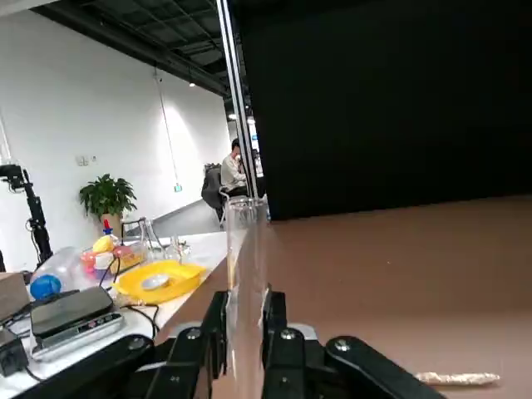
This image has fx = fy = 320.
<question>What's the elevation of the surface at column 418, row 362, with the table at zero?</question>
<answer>roughly 0 millimeters</answer>
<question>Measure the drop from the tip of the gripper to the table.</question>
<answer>roughly 203 millimeters</answer>
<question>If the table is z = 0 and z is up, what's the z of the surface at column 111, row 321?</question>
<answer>roughly 17 millimeters</answer>
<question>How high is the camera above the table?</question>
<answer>roughly 275 millimeters</answer>
